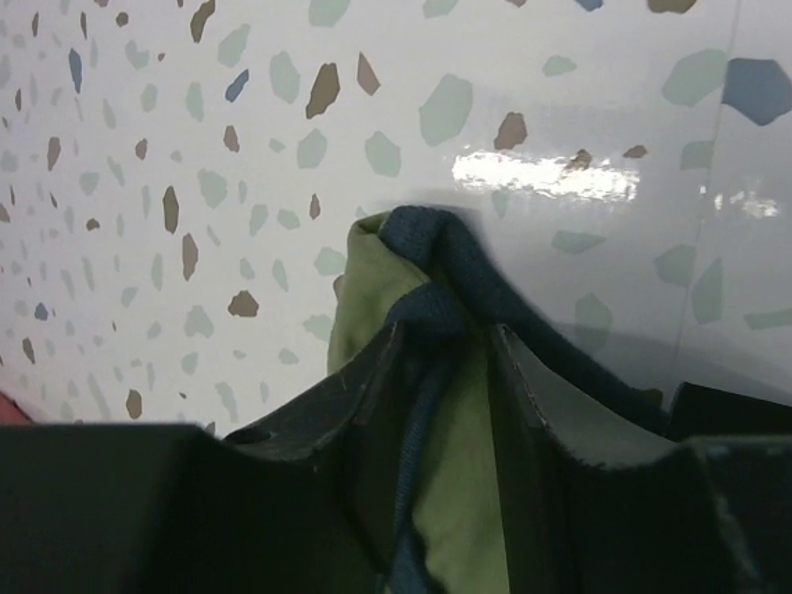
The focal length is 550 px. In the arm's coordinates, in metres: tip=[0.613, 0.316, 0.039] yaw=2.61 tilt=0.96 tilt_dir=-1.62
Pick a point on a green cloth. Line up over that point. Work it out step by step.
Green cloth: at (457, 514)
Spot straight below the gripper: (445, 335)
Offset right in the image ~ -0.002 m
Offset up in the image ~ -0.056 m
Image right, in the arm's axes = (cos(yaw), sin(yaw)) = (cos(2.61), sin(2.61)) = (-0.862, 0.507)
Image up, in the arm's axes = (-sin(yaw), cos(yaw)) = (-0.507, -0.862)
Move = offset right * image right + offset up * image up = -0.002 * (-0.862, 0.507) + (-0.056) * (-0.507, -0.862) = (0.030, 0.047) m
New position = tip + move = (0.613, 0.316) + (0.030, 0.047) = (0.643, 0.363) m
Distance to move = sqrt(0.030**2 + 0.047**2) = 0.056 m
Already lined up (within 0.02 m)? 0.056 >= 0.02, so no
